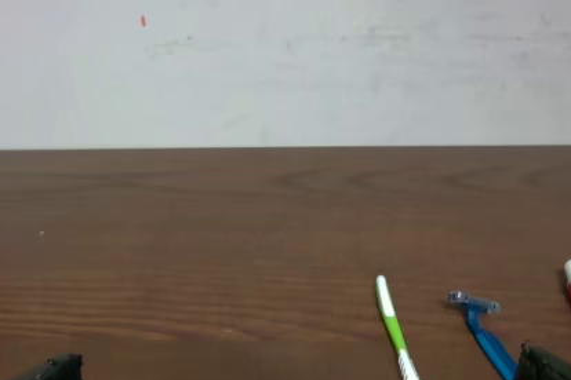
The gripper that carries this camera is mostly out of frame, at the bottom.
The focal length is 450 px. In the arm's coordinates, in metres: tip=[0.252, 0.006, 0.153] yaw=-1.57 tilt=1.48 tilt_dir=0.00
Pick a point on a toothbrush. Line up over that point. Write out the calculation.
Toothbrush: at (404, 368)
Where the gripper would land: below the picture
Offset right in the picture ≈ 0.075 m
Offset up in the picture ≈ 0.132 m
Picture right, in the arm's axes = (cos(yaw), sin(yaw)) = (cos(-1.57), sin(-1.57)) = (0.001, -1.000)
Picture up, in the arm's axes = (-sin(yaw), cos(yaw)) = (1.000, 0.001)
Move = offset right × picture right + offset up × picture up = 0.075 × (0.001, -1.000) + 0.132 × (1.000, 0.001) = (0.132, -0.075) m
Target = tip + move = (0.252, 0.006) + (0.132, -0.075) = (0.384, -0.069) m
Length of the move = √(0.132² + (-0.075)²) = 0.152 m
Lined up already (within 0.02 m)? 0.152 ≥ 0.02, so no
